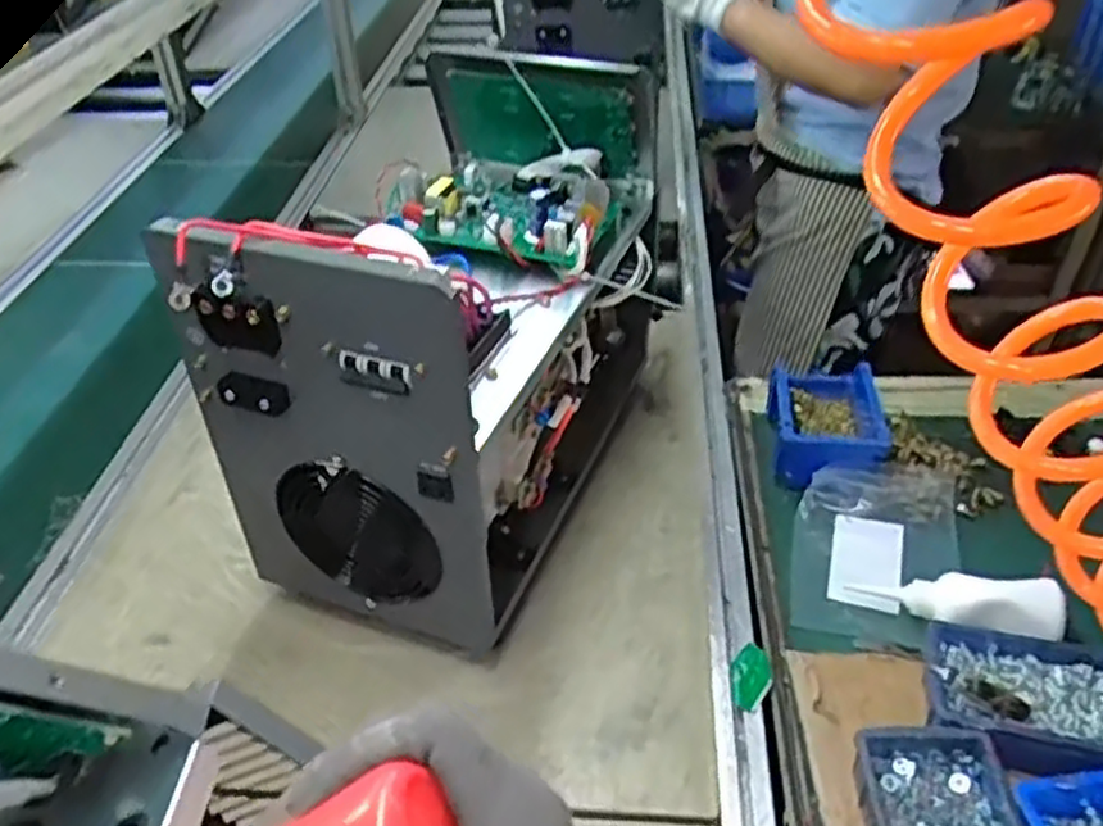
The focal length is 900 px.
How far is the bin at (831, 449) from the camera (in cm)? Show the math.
Endpoints: (803, 375), (803, 489)
Real span ~ 11.9 cm
Span in pixels = 489 - 375 = 114 px
Depth = focal length * real span / span in pixels = 900 * 11.9 / 114 = 93.9 cm
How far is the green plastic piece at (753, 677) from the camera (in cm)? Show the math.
Endpoints: (751, 642), (751, 712)
Real span ~ 5.8 cm
Span in pixels = 712 - 642 = 70 px
Depth = focal length * real span / span in pixels = 900 * 5.8 / 70 = 74.6 cm
